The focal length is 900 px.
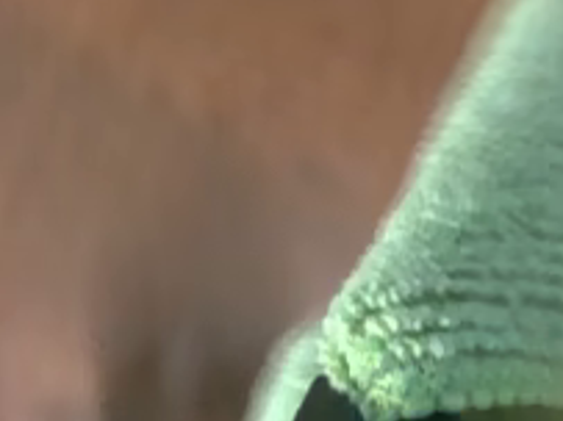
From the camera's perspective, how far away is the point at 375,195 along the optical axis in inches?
19.61

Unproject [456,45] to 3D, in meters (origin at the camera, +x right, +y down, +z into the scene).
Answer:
(0.096, -0.090, 0.482)

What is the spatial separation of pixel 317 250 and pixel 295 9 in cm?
15.1

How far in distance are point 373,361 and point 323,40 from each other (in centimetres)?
46.2

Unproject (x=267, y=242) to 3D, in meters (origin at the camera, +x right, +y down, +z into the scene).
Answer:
(-0.007, 0.018, 0.535)

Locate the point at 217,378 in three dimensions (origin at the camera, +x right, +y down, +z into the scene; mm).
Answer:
(-35, 96, 542)

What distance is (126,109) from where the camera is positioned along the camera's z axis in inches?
24.31

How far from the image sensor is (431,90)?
488 millimetres

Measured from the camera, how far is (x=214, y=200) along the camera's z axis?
56.3 centimetres

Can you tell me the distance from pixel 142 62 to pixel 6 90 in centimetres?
13.5

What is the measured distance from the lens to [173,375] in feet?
1.84

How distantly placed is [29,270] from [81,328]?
0.224 feet

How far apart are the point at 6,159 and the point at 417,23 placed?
336 millimetres

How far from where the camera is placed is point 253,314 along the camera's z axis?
0.53 meters

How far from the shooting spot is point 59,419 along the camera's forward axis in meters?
0.61

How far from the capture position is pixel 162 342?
1.867 feet

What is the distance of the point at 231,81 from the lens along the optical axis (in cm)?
56.8

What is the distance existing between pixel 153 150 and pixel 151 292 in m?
0.09
